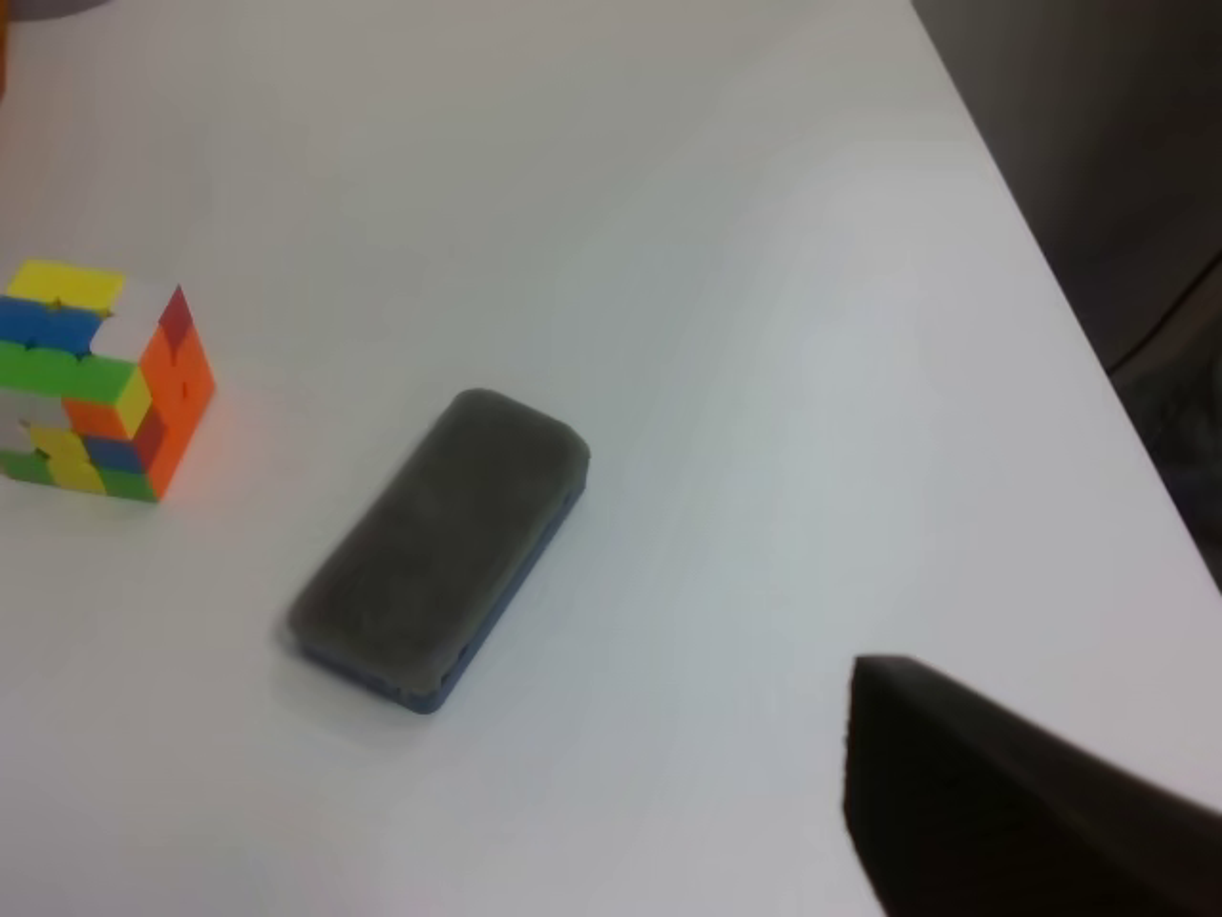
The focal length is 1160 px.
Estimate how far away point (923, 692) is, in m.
0.106
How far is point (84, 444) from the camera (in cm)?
34.0
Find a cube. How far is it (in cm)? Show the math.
Location: (96, 383)
Edge pixels: (81, 489), (120, 275)
Size in pixels = √((120 - 81)² + (489 - 275)²) = 218 px
Physical size ≈ 6.6 cm
Depth = focal length · physical size / size in pixels = 1160 · 6.6 / 218 = 35.1 cm
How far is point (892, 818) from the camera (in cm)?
10.8
